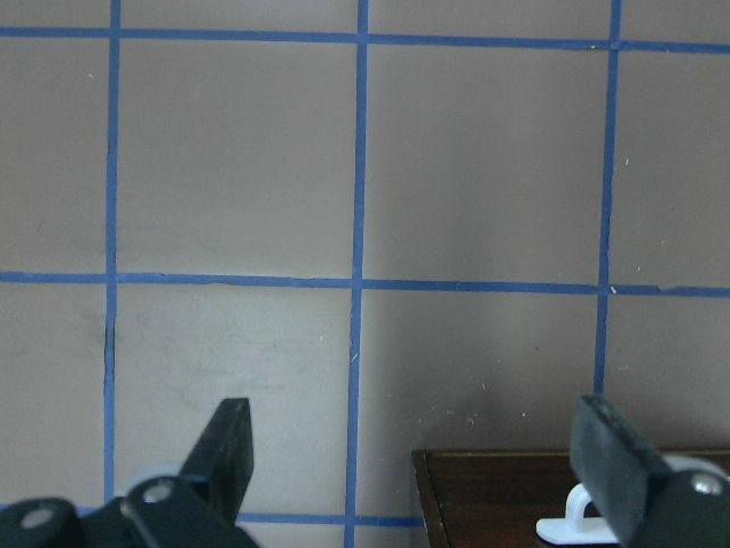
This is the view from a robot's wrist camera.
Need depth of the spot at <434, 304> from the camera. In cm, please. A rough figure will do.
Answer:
About 52 cm from the camera.
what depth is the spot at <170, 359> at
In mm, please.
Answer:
Close to 523 mm.
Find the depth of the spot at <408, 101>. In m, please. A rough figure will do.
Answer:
Approximately 0.51 m.
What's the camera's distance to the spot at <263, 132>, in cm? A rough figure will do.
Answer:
I'd say 52 cm.
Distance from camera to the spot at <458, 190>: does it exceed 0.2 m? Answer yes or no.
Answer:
yes
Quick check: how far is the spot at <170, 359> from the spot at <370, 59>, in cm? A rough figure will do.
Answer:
I get 35 cm.
